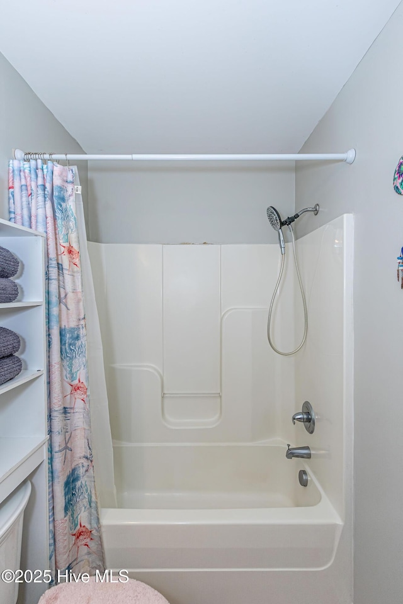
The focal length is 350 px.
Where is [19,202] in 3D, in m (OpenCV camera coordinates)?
(-0.74, -0.41, 1.42)

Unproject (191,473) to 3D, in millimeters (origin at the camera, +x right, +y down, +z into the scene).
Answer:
(-67, 1177, 2395)

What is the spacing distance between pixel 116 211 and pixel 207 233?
674 mm

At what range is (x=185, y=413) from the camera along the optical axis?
2.45m

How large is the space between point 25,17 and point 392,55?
1.25m

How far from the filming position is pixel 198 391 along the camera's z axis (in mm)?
2436

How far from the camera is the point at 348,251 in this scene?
5.00ft

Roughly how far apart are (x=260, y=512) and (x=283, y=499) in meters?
0.86

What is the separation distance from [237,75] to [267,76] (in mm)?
133

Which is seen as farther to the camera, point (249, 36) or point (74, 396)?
point (74, 396)

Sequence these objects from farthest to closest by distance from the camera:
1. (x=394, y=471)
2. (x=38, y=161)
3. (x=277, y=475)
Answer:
(x=277, y=475)
(x=38, y=161)
(x=394, y=471)

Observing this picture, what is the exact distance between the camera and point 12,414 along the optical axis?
51.7 inches

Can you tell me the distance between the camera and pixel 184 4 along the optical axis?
3.72 ft

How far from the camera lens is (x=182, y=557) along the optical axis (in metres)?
1.51

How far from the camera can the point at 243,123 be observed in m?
1.92

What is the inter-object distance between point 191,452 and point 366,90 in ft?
7.38

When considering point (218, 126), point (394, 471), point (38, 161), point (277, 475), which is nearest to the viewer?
point (394, 471)

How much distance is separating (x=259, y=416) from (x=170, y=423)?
621 millimetres

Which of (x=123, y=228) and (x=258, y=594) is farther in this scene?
(x=123, y=228)

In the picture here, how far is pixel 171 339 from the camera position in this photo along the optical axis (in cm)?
243

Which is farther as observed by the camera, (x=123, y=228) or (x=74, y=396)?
(x=123, y=228)

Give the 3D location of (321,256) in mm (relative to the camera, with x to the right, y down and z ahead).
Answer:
(618, -235, 1799)

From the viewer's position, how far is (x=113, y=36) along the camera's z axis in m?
1.27
